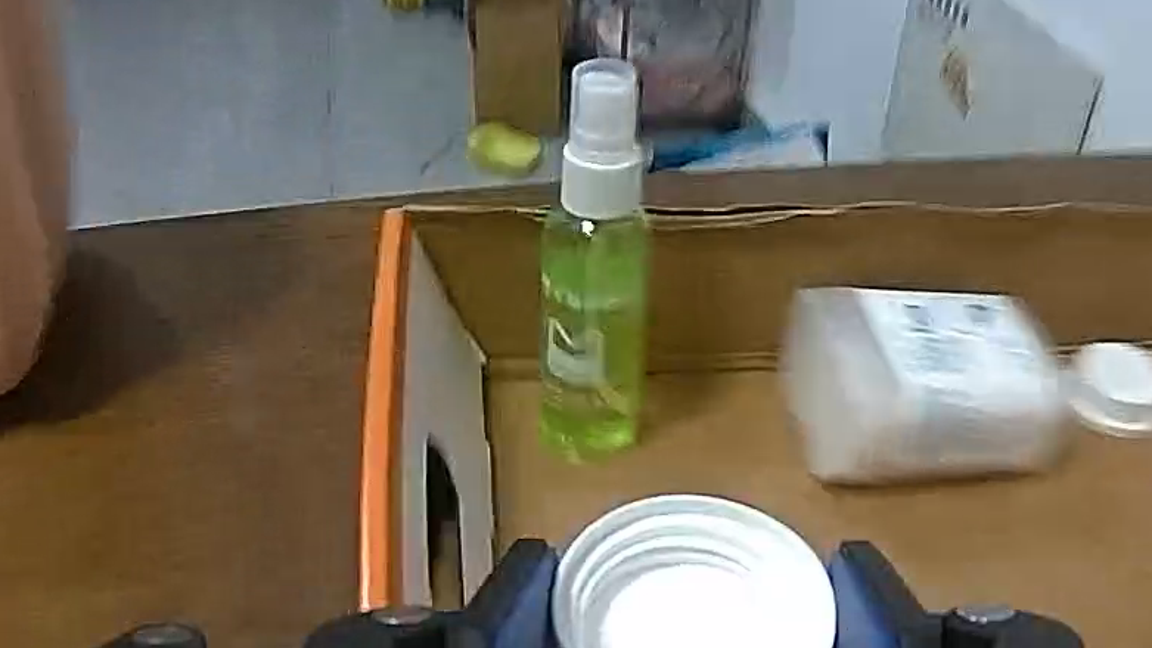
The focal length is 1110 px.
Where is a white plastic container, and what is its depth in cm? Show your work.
Position in the image: (927, 405)
Endpoints: (783, 386), (1064, 386)
Apparent span = 1064 − 783 = 281 px
Physical span ≈ 9.2 cm
Distance from the camera = focal length × physical span / apparent span = 1110 × 9.2 / 281 = 36.3 cm
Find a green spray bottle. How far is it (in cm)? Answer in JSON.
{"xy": [595, 331], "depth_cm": 32.2}
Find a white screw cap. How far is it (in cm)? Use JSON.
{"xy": [694, 629], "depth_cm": 13.0}
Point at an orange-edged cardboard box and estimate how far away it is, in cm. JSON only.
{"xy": [396, 390], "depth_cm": 26.7}
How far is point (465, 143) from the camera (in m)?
2.063
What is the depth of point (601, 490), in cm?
34.3
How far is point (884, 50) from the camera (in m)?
1.596
